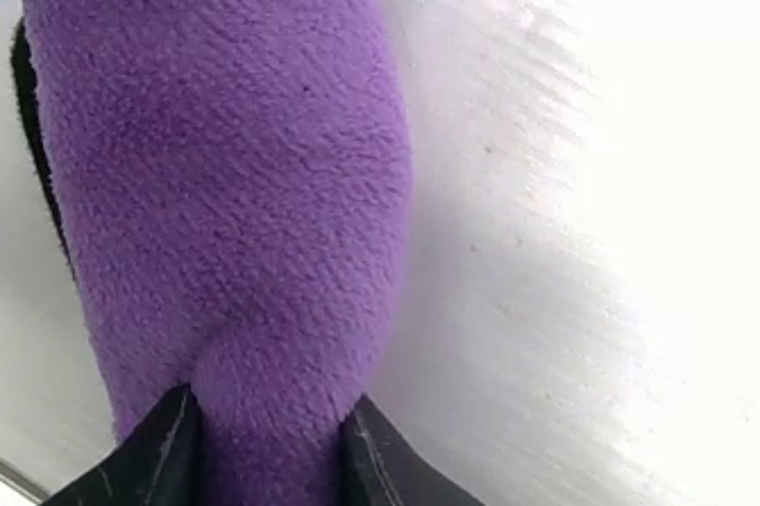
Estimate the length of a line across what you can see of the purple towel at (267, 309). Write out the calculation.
Real span ≈ 5.0 cm
Edges: (94, 344), (397, 283)
Span in pixels = √((397 - 94)² + (344 - 283)²) = 309 px
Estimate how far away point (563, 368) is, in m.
0.147
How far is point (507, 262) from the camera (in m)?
0.148
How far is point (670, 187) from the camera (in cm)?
14.0
